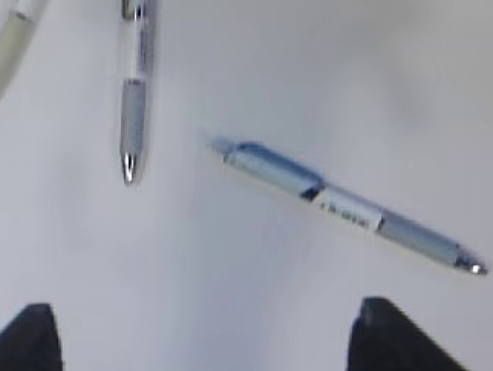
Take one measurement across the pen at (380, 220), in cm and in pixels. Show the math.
Actual size ≈ 14.1 cm
Endpoints: (225, 145), (487, 272)
Apparent size = √((487 − 225)² + (272 − 145)²) = 291 px
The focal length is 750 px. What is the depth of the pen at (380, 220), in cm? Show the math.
Distance = focal length × actual size ÷ apparent size = 750 × 14.1 ÷ 291 = 36.3 cm
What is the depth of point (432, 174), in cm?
37.4
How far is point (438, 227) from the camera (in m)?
0.372
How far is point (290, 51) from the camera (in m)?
0.389
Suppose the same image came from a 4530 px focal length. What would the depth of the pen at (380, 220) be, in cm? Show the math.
Distance = focal length × actual size ÷ apparent size = 4530 × 14.1 ÷ 291 = 219.5 cm
